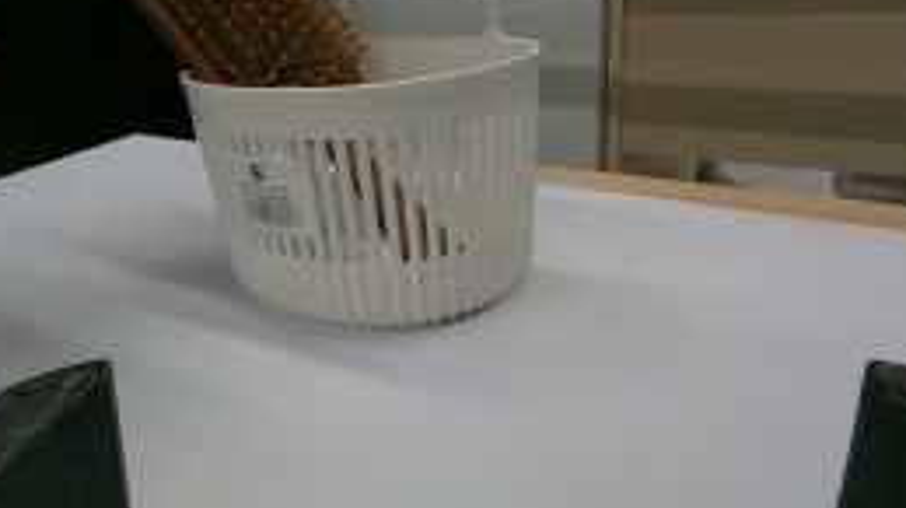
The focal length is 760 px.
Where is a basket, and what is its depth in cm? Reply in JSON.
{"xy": [372, 173], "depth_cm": 28.5}
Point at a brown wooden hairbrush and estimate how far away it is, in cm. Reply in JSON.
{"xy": [250, 26], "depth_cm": 33.0}
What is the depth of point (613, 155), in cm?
152.7
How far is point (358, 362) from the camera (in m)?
0.302
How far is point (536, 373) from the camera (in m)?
0.284
